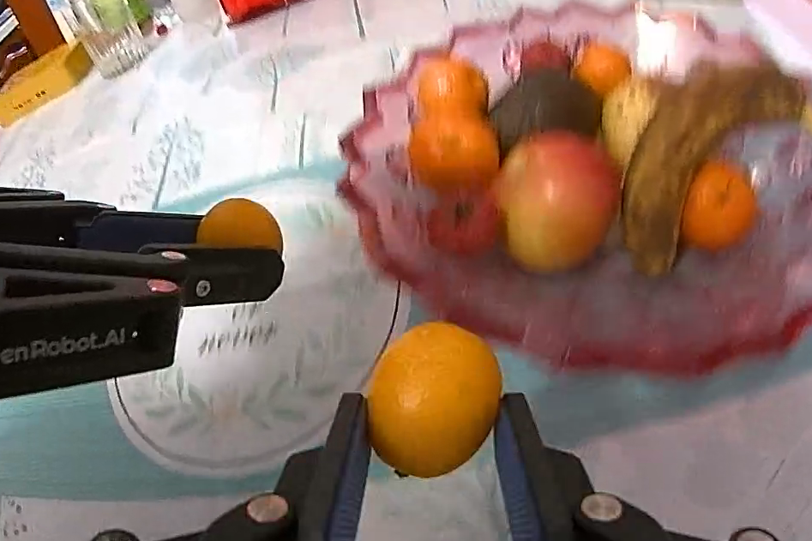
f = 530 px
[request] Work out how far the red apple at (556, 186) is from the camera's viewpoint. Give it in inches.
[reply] 9.0 in.
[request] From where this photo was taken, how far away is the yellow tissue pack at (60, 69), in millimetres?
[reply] 578 mm.
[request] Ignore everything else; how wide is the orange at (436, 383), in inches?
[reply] 1.2 in.
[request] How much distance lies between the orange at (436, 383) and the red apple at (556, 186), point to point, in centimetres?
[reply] 14.4 cm.
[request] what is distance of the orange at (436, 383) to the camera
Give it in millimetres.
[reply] 111 mm.
